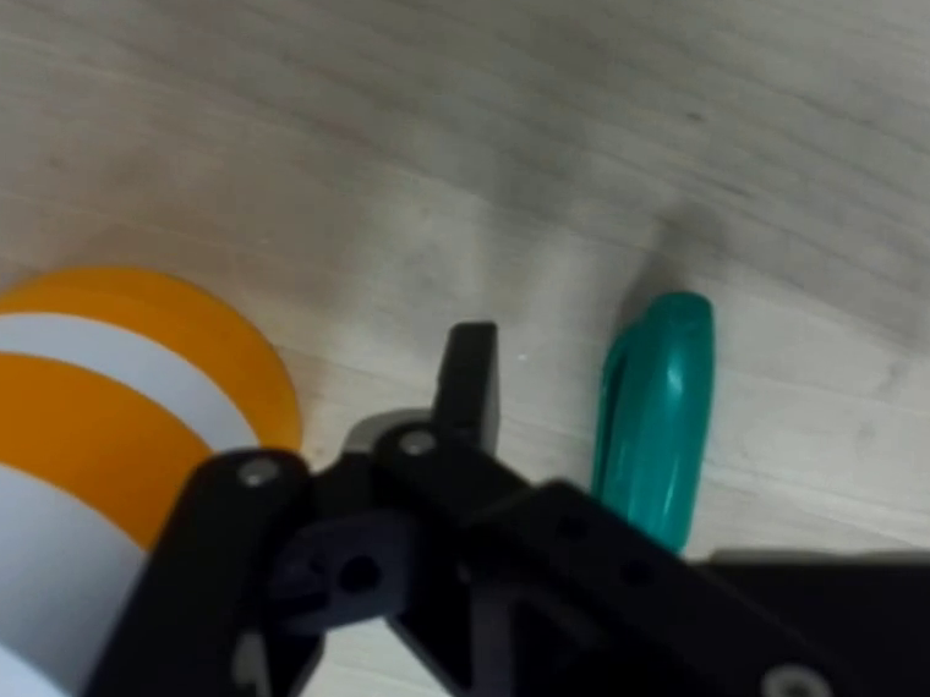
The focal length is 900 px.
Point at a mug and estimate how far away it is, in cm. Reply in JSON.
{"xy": [18, 435], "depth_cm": 11.3}
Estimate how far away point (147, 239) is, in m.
0.163
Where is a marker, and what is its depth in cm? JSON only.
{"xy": [657, 421], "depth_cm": 15.8}
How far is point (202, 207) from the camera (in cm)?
16.1
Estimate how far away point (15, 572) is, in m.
0.097
